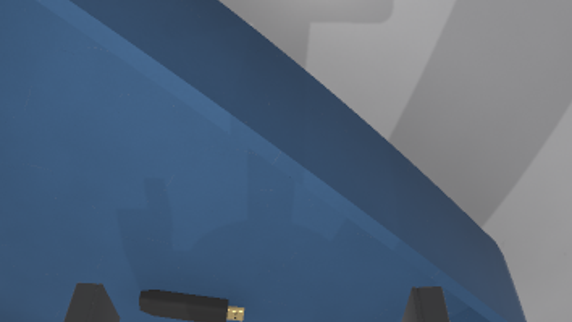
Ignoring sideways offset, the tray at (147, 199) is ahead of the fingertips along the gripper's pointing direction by 58mm.
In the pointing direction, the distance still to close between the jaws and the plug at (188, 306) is 50mm.
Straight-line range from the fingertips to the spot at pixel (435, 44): 84mm.
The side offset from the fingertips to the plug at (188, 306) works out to 37mm to the left.
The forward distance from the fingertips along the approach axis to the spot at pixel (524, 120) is 62mm.
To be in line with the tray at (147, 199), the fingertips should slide 43mm to the left.
